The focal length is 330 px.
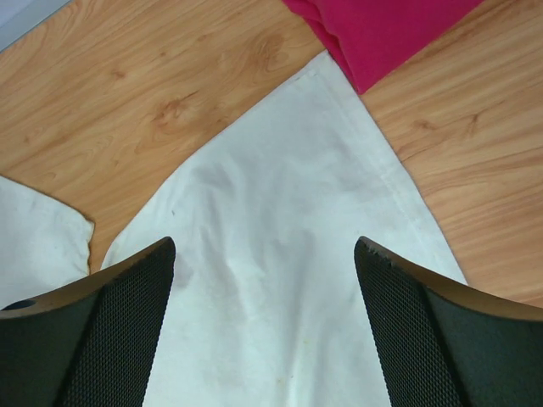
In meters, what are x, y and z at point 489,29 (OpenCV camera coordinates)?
(0.181, -0.140, 0.263)

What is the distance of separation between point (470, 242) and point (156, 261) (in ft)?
0.931

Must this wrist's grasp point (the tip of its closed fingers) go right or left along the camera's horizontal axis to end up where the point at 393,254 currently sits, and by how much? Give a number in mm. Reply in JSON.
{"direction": "right", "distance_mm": 46}

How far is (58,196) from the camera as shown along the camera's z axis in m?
0.391

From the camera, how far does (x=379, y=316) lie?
119mm

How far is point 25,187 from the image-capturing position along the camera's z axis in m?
0.398

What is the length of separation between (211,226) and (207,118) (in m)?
0.113

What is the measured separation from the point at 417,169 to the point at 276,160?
130 mm

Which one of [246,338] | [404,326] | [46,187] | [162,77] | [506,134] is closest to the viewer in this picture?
[404,326]

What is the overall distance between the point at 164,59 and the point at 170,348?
12.85 inches

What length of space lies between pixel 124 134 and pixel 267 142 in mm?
161

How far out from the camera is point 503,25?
261mm

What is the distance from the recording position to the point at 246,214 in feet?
1.114

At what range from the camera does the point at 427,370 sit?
3.31 inches

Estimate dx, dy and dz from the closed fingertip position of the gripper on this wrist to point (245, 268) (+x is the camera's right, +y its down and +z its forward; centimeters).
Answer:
(-2.2, 5.0, 20.2)

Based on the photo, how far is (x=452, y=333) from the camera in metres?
0.072

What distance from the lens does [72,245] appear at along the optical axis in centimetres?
39.7

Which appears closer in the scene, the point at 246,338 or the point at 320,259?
the point at 320,259

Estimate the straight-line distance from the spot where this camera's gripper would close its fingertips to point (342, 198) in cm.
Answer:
18.2

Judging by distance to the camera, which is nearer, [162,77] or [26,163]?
[162,77]

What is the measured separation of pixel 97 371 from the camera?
8.2cm

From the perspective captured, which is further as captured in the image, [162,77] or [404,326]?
[162,77]

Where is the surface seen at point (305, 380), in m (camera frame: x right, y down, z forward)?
(0.041, 0.196, 0.359)

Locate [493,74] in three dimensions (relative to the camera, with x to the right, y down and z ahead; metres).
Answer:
(0.187, -0.106, 0.268)

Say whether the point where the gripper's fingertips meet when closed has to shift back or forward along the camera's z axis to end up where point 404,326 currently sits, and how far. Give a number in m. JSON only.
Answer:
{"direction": "back", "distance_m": 0.051}

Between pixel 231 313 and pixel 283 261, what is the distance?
0.290 ft

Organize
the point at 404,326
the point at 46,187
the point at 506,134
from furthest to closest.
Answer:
the point at 46,187 > the point at 506,134 > the point at 404,326
